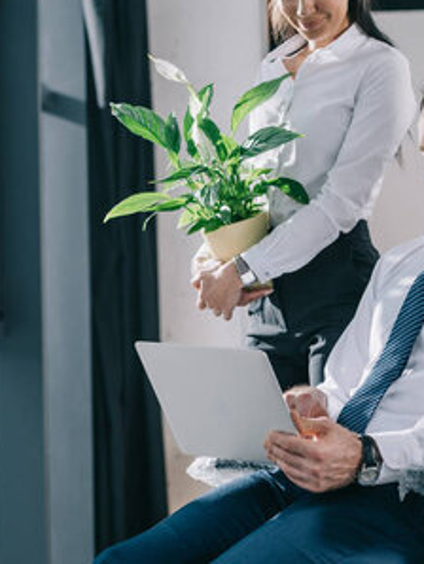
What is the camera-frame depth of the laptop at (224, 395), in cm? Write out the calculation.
Edge pixels: (136, 342), (295, 432)
Actual size across the line of sight ≈ 28.6 cm
Size in pixels = sqrt((295 - 136)^2 + (432 - 342)^2) = 183 px
Focal length ≈ 1390 px
Distance = focal length * actual size / size in pixels = 1390 * 28.6 / 183 = 217.2 cm
